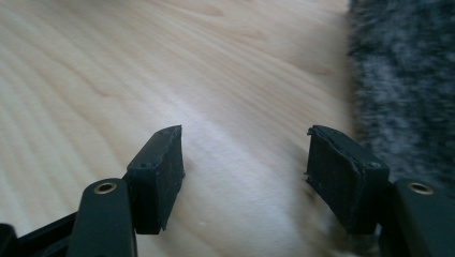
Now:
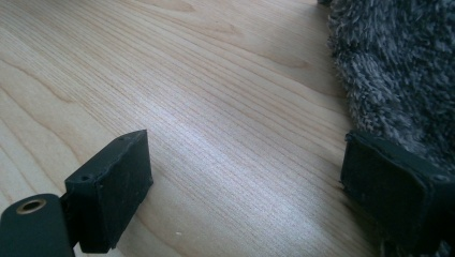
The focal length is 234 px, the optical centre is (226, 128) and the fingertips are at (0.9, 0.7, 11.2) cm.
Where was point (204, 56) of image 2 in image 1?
[231, 59]
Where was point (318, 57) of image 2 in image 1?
[340, 65]
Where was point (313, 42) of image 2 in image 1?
[337, 50]
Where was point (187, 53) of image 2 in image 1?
[215, 55]
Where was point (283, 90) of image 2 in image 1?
[306, 96]
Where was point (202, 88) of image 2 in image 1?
[228, 89]
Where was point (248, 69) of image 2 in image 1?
[272, 73]
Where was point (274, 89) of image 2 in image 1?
[296, 94]
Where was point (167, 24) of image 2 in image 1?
[197, 27]
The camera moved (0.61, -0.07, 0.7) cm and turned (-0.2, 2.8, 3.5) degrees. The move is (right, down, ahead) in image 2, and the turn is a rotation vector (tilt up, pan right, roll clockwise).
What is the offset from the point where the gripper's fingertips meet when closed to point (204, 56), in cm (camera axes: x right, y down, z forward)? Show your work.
Same point in image 1: (231, 59)
Lens distortion: small
With the camera's turn undone = (231, 59) rotated by (0.2, -2.8, -3.5) degrees = (215, 58)
Shift in x = 215 − 204 = 11 px
Pixels from centre = 215 − 226 = -11 px
Depth = (focal length × move right − pixels from centre × move ahead) ÷ shift = (234 × 0.61 − (-11) × 0.7) ÷ 11 = (142.74 − (-7.7)) ÷ 11 = 150.44 ÷ 11 = 13.7 cm
Right of the camera = (x − centre x) × depth ÷ focal length = (204 − 226) × 13.7 ÷ 234 = -1.3 cm
Down from the camera = (y − centre y) × depth ÷ focal length = (56 − 128) × 13.7 ÷ 234 = -4.2 cm
Offset = (right, down, depth) − fingertips = (-1.3, -4.2, 13.7) − (0.9, 0.7, 11.2) = (-2.2, -4.9, 2.5) cm
Between the fingers? no
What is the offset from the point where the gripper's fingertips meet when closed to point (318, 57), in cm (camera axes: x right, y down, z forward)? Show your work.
Same point in image 1: (340, 65)
Lens distortion: small
With the camera's turn undone = (340, 65) rotated by (0.2, -2.8, -3.5) degrees = (322, 59)
Shift in x = 322 − 318 = 4 px, too small to triangulate
Estimated depth ≈ 13.5 cm
Right of the camera = (x − centre x) × depth ÷ focal length = (318 − 226) × 13.5 ÷ 234 = 5.3 cm
Down from the camera = (y − centre y) × depth ÷ focal length = (57 − 128) × 13.5 ÷ 234 = -4.1 cm
Offset = (right, down, depth) − fingertips = (5.3, -4.1, 13.5) − (0.9, 0.7, 11.2) = (4.4, -4.8, 2.3) cm
Between the fingers? no
